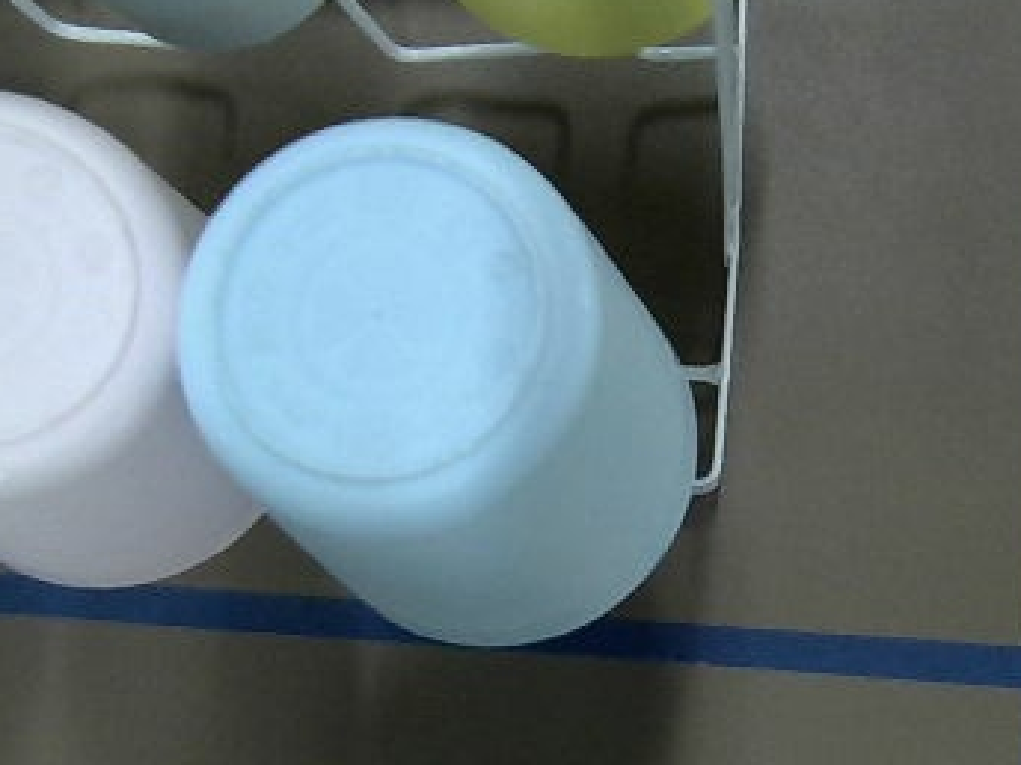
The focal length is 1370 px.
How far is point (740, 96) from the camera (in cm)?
33.0
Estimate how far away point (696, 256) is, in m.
0.340
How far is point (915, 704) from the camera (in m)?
0.327
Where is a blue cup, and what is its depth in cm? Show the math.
Pixel: (443, 389)
Endpoints: (286, 529), (595, 238)
Apparent span = √((595 − 286)² + (529 − 238)²) = 424 px
Physical span ≈ 5.7 cm
Distance = focal length × physical span ÷ apparent span = 1370 × 5.7 ÷ 424 = 18.4 cm
